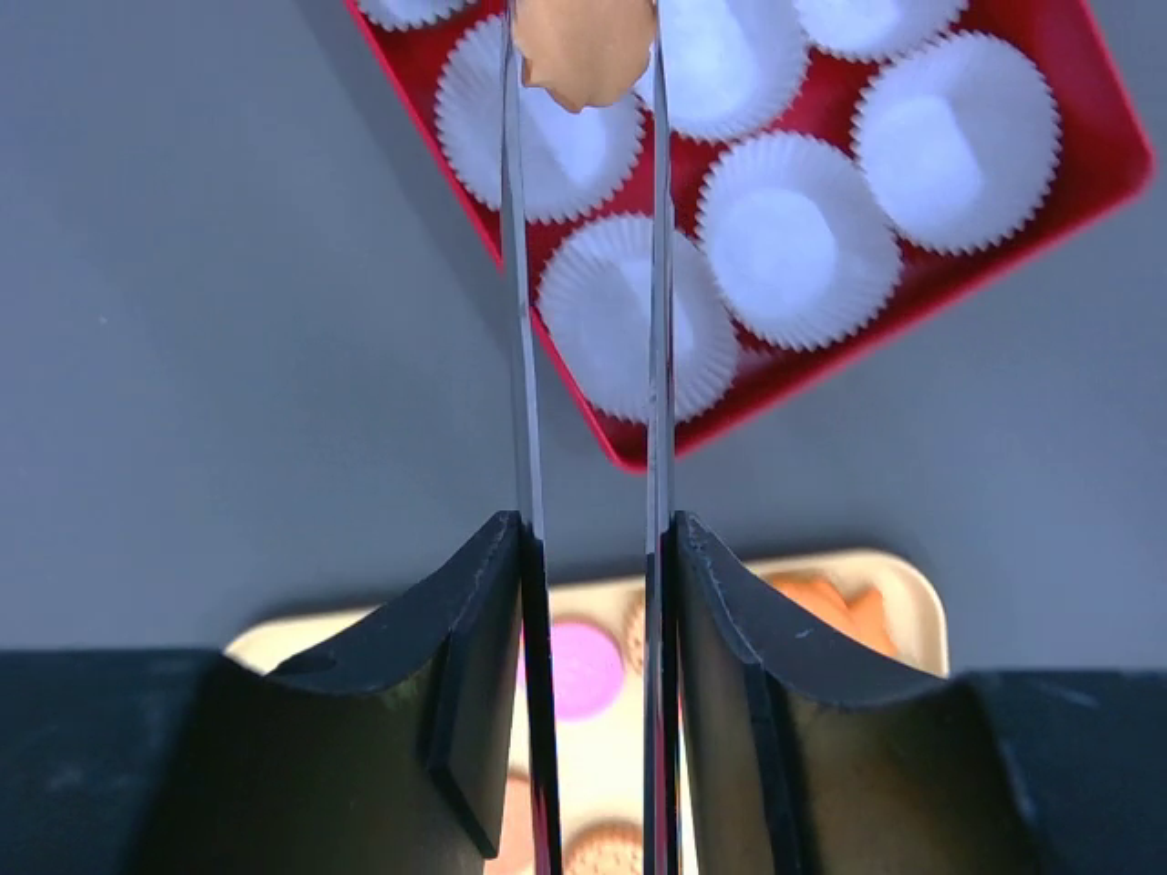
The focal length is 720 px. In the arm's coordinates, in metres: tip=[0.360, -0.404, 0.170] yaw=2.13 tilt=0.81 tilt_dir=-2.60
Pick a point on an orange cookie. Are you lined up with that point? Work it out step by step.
Orange cookie: at (602, 846)
Where the gripper would land, going straight down: (595, 464)
Offset right in the picture ≈ 0.002 m
Offset up in the picture ≈ -0.165 m
Picture right, in the arm's axes = (cos(yaw), sin(yaw)) = (cos(2.13), sin(2.13)) = (-0.531, 0.848)
Picture up, in the arm's axes = (-sin(yaw), cos(yaw)) = (-0.848, -0.531)
Move = offset right · picture right + offset up · picture up = 0.002 · (-0.531, 0.848) + (-0.165) · (-0.848, -0.531) = (0.139, 0.089) m
New position = tip + move = (0.360, -0.404) + (0.139, 0.089) = (0.499, -0.315) m
Length of the move = √(0.139² + 0.089²) = 0.165 m
Lined up (within 0.02 m)? 0.165 ≥ 0.02, so no
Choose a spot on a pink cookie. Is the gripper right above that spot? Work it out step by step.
Pink cookie: at (586, 655)
Where the gripper would land, going straight down: (595, 464)
Offset right in the picture ≈ -0.004 m
Offset up in the picture ≈ -0.080 m
Picture right, in the arm's axes = (cos(yaw), sin(yaw)) = (cos(2.13), sin(2.13)) = (-0.531, 0.848)
Picture up, in the arm's axes = (-sin(yaw), cos(yaw)) = (-0.848, -0.531)
Move = offset right · picture right + offset up · picture up = -0.004 · (-0.531, 0.848) + (-0.080) · (-0.848, -0.531) = (0.070, 0.039) m
New position = tip + move = (0.360, -0.404) + (0.070, 0.039) = (0.430, -0.365) m
Length of the move = √(0.070² + 0.039²) = 0.080 m
Lined up (within 0.02 m)? 0.080 ≥ 0.02, so no
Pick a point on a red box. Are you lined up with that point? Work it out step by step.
Red box: at (1107, 163)
Where the gripper would land, going straight down: (595, 464)
Offset right in the picture ≈ 0.173 m
Offset up in the picture ≈ 0.105 m
Picture right, in the arm's axes = (cos(yaw), sin(yaw)) = (cos(2.13), sin(2.13)) = (-0.531, 0.848)
Picture up, in the arm's axes = (-sin(yaw), cos(yaw)) = (-0.848, -0.531)
Move = offset right · picture right + offset up · picture up = 0.173 · (-0.531, 0.848) + 0.105 · (-0.848, -0.531) = (-0.181, 0.091) m
New position = tip + move = (0.360, -0.404) + (-0.181, 0.091) = (0.179, -0.313) m
Length of the move = √((-0.181)² + 0.091²) = 0.203 m
Lined up (within 0.02 m)? 0.203 ≥ 0.02, so no
